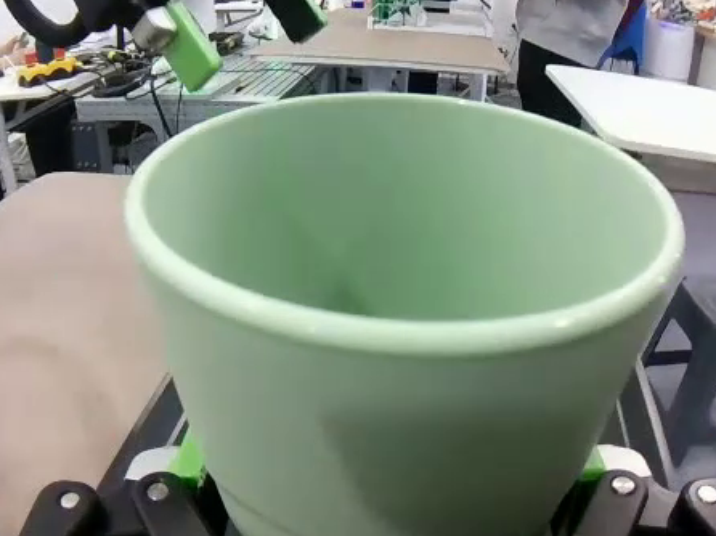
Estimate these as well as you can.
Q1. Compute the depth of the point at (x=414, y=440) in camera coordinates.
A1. Its depth is about 6.4cm.

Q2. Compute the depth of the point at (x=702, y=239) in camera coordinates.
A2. Its depth is about 236.0cm.

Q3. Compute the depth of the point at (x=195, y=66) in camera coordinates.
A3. Its depth is about 23.7cm.

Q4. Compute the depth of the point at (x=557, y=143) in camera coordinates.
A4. Its depth is about 10.9cm.

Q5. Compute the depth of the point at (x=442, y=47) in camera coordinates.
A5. Its depth is about 140.1cm.

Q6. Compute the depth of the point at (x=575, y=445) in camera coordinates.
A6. Its depth is about 7.4cm.

